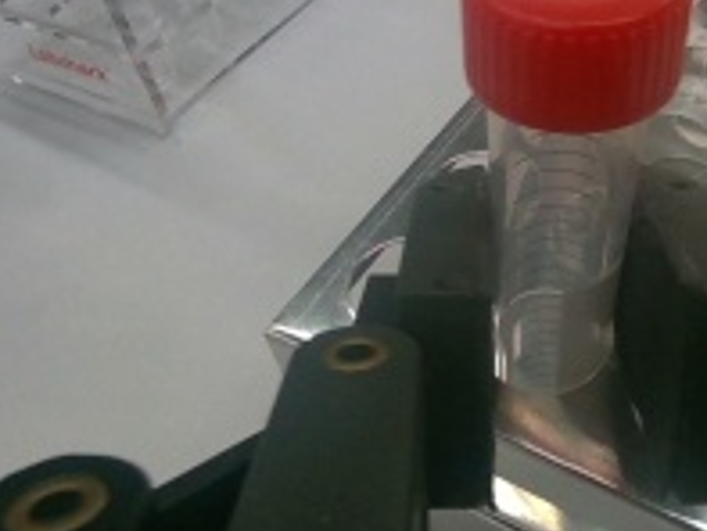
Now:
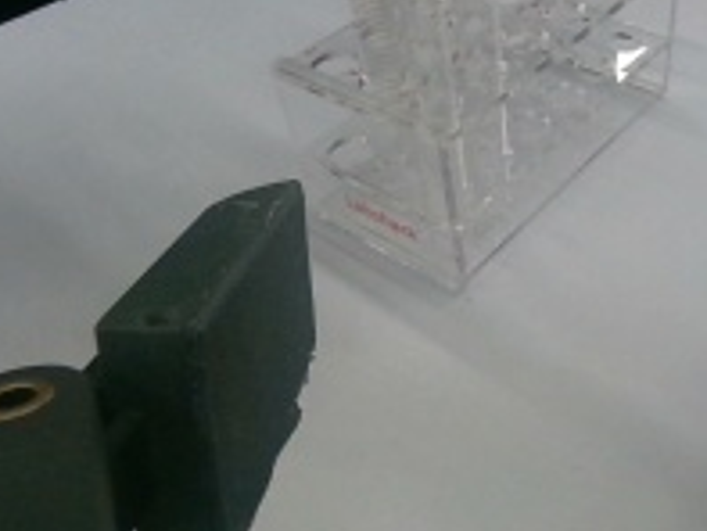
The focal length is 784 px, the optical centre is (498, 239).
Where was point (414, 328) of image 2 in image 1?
[114, 175]
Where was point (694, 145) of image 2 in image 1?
out of view
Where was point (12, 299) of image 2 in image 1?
out of view
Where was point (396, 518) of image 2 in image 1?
[77, 358]
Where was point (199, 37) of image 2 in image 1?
out of view
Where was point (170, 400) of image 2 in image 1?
on the gripper
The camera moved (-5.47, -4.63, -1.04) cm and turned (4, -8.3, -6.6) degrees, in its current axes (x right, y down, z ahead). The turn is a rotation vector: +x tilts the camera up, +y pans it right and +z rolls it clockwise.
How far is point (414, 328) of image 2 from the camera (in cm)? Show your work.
Match in image 1: (114, 175)
Lens distortion: small
Without the rotation = (114, 175) rotated by (-4, 8.3, 6.6) degrees = (254, 197)
Disparity in x = 254 - 414 = -160 px
Pixels from centre = 254 - 498 = -244 px
Depth = (focal length * move right - pixels from centre * move ahead) / disparity = (784 * (-5.47) - (-244) * (-1.04)) / (-160) = (-4288.48 - 253.76) / (-160) = -4542.24 / (-160) = 28.4 cm
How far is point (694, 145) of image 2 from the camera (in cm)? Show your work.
Match in image 1: out of view, so can't triangulate
Depth by eye ~ 34.3 cm
